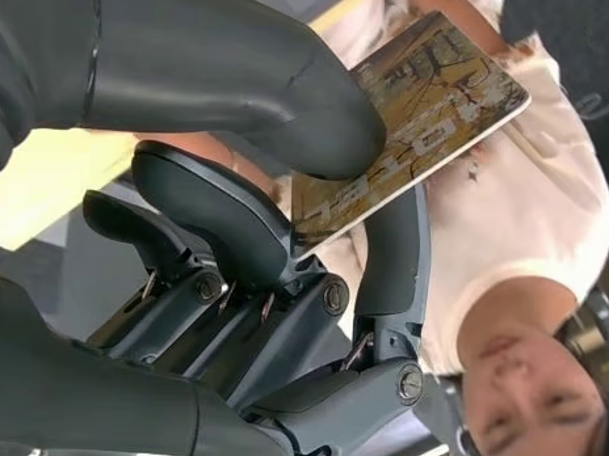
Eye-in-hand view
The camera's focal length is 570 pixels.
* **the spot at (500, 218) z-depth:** 67.8 cm.
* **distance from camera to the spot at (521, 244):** 65.6 cm.
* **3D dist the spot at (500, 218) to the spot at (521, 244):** 4.3 cm.
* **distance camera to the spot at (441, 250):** 70.9 cm.
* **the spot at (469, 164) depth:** 72.7 cm.
